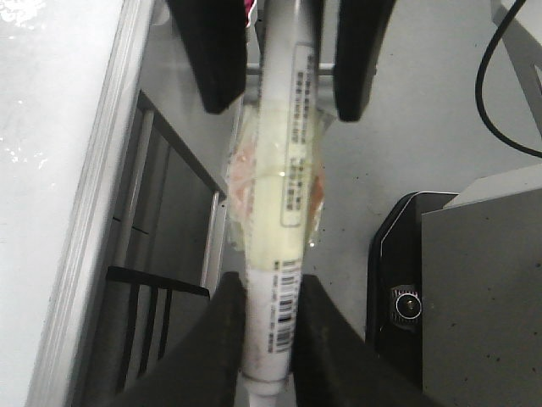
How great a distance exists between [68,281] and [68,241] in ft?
0.074

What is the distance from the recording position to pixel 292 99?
10.0cm

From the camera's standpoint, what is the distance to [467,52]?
118.9 cm

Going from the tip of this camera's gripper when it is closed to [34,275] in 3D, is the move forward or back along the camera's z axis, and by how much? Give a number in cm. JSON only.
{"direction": "forward", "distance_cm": 10.7}

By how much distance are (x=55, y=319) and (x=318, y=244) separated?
2.832ft

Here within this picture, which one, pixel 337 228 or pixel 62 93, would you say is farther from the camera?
pixel 337 228

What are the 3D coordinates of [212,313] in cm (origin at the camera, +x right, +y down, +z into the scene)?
(-1.3, 2.7, 9.0)

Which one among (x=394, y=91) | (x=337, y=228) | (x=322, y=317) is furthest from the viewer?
(x=394, y=91)

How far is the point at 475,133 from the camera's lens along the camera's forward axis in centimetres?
110.9

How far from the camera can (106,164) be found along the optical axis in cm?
25.7

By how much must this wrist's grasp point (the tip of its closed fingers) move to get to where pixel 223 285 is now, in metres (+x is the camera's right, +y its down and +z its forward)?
(-0.011, -0.009, -0.013)

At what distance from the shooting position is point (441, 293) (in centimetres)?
73.2

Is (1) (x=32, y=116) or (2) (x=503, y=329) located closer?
(1) (x=32, y=116)

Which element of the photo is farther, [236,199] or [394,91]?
[394,91]

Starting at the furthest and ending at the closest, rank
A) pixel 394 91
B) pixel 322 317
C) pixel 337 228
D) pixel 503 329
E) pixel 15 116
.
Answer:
pixel 394 91 > pixel 337 228 > pixel 503 329 > pixel 15 116 > pixel 322 317

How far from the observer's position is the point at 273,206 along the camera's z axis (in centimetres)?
10.3

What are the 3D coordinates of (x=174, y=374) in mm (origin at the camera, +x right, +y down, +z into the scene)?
(-16, 31, 69)

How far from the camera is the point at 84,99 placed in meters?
0.257

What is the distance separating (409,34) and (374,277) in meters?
0.723

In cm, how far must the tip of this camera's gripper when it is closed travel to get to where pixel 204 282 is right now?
52.4

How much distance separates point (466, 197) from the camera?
0.850 meters

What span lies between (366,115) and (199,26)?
1.112 metres

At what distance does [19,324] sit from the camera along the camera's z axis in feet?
0.705

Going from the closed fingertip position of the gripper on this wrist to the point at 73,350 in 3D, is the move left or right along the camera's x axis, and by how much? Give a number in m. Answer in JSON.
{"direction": "left", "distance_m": 0.106}

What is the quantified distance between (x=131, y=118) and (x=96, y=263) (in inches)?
3.85

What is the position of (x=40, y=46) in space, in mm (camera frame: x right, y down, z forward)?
(-134, -81, 244)

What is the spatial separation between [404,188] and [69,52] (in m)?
0.949
